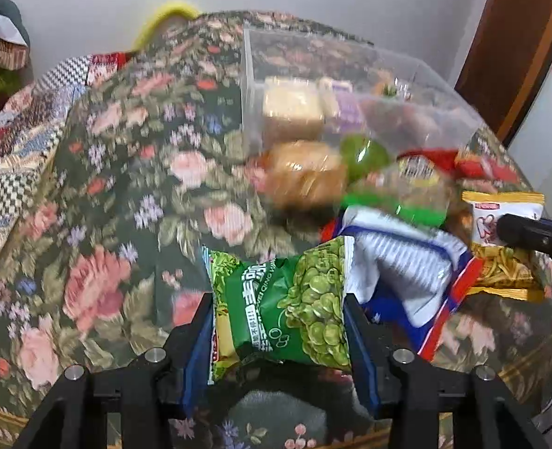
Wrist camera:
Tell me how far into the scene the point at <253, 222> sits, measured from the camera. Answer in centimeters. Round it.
21

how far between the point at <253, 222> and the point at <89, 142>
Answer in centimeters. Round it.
24

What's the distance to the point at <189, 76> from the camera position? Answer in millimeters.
337

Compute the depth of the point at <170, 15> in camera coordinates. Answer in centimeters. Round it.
115

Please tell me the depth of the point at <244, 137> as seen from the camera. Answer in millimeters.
243

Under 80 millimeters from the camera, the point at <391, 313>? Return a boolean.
False

